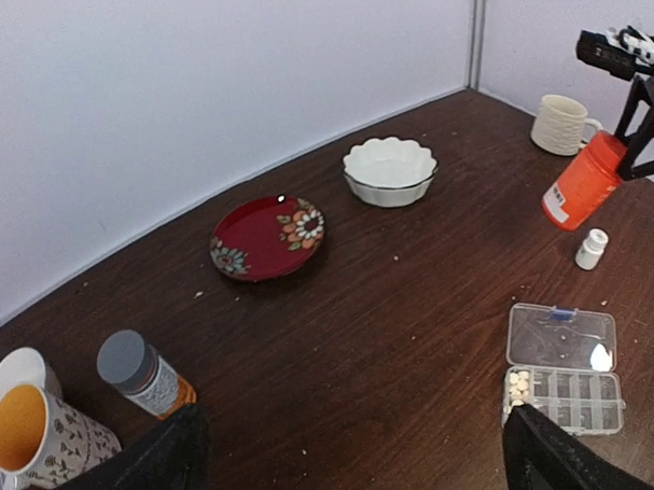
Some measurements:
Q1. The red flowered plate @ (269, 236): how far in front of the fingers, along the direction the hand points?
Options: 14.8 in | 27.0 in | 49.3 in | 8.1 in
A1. 14.8 in

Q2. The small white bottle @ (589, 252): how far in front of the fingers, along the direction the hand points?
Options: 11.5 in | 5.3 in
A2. 11.5 in

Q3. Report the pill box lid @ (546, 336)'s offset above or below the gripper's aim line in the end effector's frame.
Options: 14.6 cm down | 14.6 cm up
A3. 14.6 cm down

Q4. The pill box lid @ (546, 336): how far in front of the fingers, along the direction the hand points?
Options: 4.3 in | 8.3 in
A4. 8.3 in

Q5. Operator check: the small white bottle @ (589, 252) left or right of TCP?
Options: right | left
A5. right

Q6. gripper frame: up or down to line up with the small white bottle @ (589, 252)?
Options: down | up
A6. down

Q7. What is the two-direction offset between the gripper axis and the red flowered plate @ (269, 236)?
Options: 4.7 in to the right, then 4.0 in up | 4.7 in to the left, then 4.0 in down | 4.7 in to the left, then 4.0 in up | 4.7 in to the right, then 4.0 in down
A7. 4.7 in to the left, then 4.0 in down

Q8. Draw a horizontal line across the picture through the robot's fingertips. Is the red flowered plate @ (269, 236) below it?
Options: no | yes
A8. no

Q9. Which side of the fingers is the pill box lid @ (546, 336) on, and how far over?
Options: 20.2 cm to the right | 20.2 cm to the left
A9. 20.2 cm to the right

